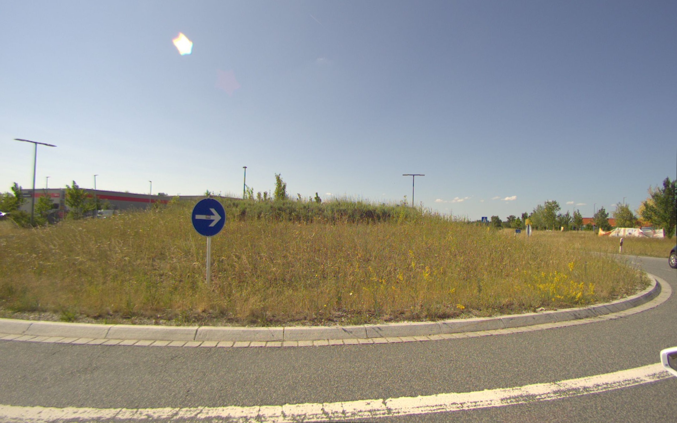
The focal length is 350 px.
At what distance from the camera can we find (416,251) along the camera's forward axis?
8797 millimetres

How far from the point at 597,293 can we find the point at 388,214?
5810 mm

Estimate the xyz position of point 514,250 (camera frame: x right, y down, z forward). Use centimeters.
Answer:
(493, 99, 987)

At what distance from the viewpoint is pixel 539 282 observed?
6206 mm

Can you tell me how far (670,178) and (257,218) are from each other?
46.3 m

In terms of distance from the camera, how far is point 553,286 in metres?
6.51

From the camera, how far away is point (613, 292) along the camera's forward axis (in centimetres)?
670

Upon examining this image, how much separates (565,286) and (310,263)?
489 cm

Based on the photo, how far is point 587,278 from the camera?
6.79 meters

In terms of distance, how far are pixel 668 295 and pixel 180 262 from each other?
390 inches

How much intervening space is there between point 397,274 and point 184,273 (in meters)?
4.20

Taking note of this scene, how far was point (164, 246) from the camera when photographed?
8.43 meters

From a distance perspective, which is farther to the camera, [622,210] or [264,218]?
[622,210]

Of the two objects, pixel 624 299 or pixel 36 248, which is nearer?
pixel 624 299

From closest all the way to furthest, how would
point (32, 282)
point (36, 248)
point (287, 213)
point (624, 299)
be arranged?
point (32, 282), point (624, 299), point (36, 248), point (287, 213)

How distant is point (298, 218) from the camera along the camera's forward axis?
37.3 ft

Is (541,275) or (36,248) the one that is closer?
(541,275)

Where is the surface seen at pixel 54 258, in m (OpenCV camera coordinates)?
(-6.02, 0.90, 7.28)

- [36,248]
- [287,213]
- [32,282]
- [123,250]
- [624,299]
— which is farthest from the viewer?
[287,213]

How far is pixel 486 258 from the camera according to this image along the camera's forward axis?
850 centimetres

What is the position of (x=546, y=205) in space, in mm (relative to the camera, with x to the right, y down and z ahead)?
(34117, -1417, 57555)

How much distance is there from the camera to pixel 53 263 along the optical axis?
6.55 meters

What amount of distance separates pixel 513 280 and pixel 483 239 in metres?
3.79
